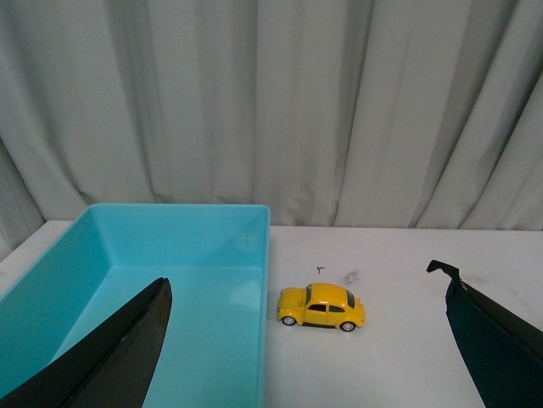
1. Estimate the camera's range to the surface at (349, 229). (Unit: centimeters) Number only.
58.9
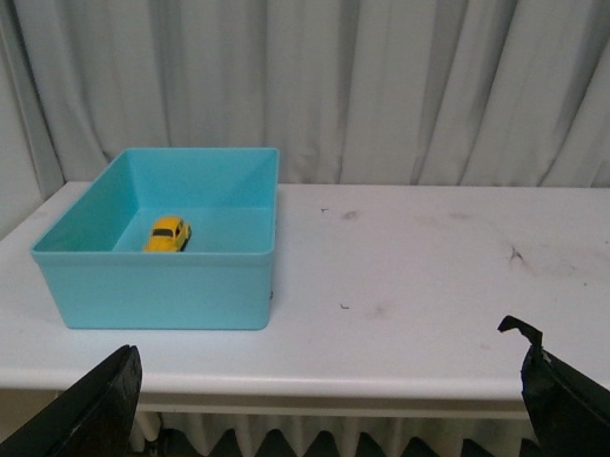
2. Estimate the camera's range to the surface at (190, 94). (Unit: centimeters) Number only.
70.4
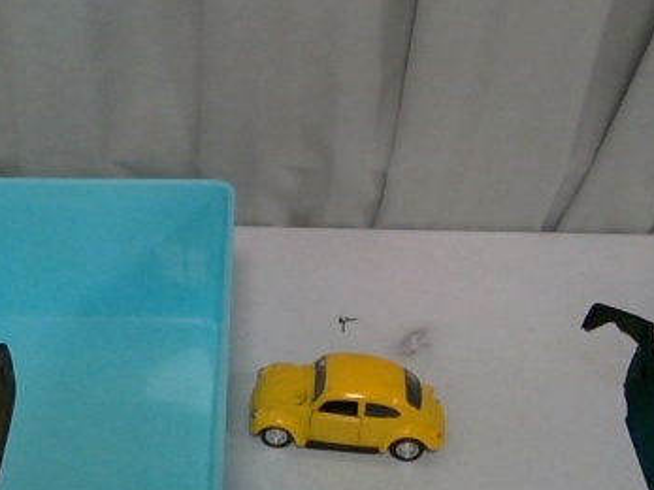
3. Estimate the camera's range to the surface at (168, 157). (Unit: centimeters) Number only.
53.7
